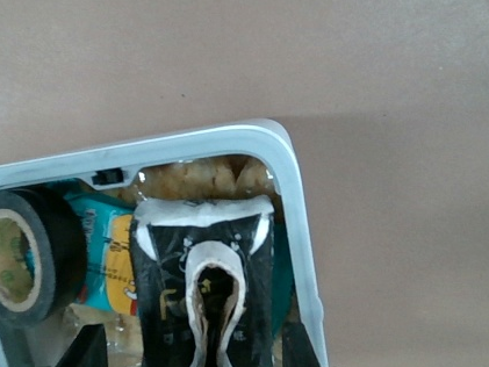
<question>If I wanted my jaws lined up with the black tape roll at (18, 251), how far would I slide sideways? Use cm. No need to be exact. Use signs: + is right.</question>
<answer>-8</answer>
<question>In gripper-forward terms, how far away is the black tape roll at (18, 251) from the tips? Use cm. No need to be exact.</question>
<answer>4</answer>
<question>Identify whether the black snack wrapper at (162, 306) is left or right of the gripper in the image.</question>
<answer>left</answer>
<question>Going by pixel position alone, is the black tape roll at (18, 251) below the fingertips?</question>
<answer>no</answer>
